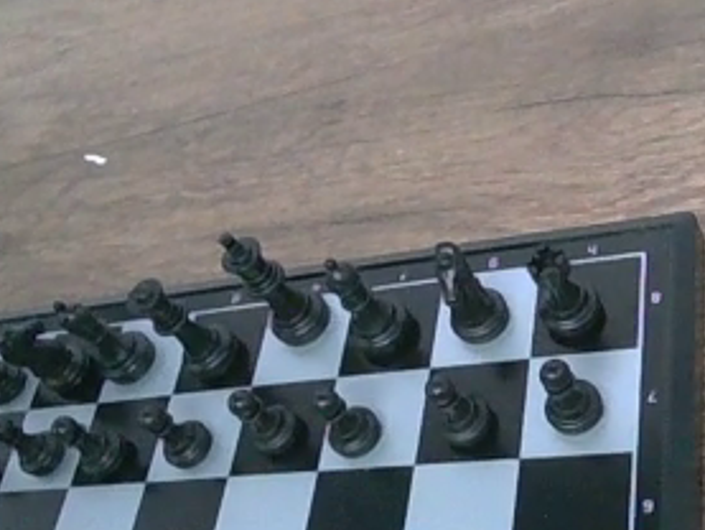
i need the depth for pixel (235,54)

About 18.8 inches

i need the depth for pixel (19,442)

About 13.5 inches

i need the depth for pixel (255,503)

About 11.7 inches

